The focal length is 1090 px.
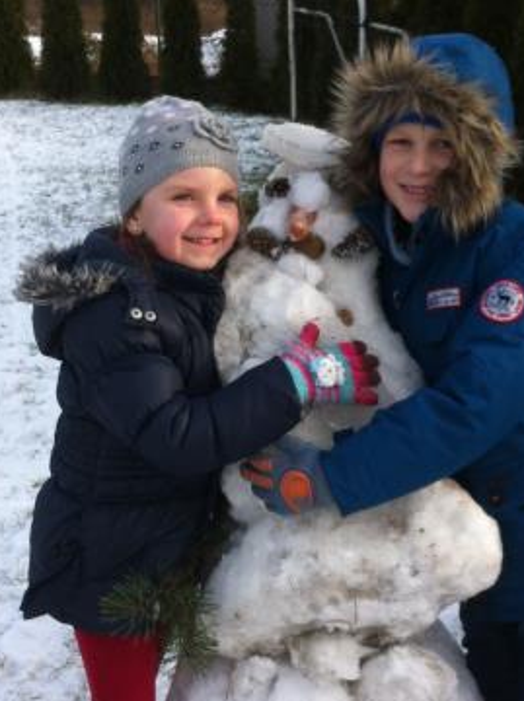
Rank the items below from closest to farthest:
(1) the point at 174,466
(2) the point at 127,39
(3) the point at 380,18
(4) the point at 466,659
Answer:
(1) the point at 174,466
(4) the point at 466,659
(3) the point at 380,18
(2) the point at 127,39

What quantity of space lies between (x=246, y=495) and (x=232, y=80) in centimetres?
1228

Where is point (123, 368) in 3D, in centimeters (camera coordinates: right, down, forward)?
(-22, 3, 173)

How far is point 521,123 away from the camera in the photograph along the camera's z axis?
6888 mm

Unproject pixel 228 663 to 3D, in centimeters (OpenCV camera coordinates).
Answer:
(-6, 59, 203)

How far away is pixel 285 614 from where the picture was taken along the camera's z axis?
1.88m

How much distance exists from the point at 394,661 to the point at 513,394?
0.55 meters

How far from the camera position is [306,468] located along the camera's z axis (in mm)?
1747

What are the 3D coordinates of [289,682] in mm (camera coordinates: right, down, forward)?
(50, 602, 1936)

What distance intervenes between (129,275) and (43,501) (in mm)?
489

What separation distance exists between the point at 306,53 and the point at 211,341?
10687 millimetres

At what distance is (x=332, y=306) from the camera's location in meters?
1.90

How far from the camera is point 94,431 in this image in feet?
6.19

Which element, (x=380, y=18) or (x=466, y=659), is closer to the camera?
(x=466, y=659)

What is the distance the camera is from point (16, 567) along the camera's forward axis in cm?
362

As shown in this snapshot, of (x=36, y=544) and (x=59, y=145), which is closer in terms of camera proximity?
(x=36, y=544)

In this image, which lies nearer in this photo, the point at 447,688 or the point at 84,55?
the point at 447,688

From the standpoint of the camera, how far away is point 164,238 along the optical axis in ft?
6.03

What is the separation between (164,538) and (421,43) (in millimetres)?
955

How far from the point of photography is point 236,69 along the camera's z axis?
1357cm

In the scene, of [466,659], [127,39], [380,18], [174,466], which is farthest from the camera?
[127,39]

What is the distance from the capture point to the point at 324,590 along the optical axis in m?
1.85

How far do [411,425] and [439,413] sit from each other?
46mm
